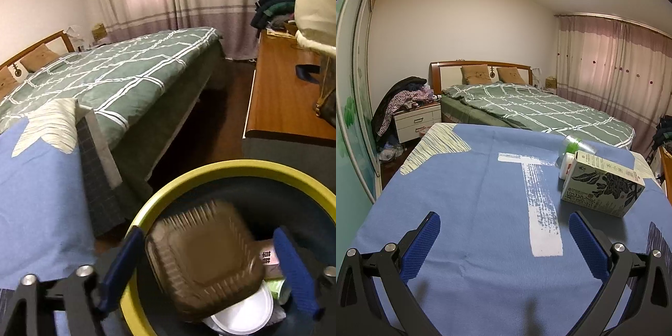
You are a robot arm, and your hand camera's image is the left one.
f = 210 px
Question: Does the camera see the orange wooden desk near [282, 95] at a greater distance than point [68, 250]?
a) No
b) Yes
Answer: b

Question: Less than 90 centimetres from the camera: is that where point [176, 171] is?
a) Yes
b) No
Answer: b

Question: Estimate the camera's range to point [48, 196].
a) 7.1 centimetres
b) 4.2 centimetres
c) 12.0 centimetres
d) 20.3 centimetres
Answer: d

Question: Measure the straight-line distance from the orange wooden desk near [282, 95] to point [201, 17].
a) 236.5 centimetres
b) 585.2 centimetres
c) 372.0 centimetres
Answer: a

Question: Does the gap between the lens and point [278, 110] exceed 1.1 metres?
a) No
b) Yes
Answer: a

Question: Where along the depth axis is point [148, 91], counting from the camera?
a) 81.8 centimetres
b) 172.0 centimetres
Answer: a

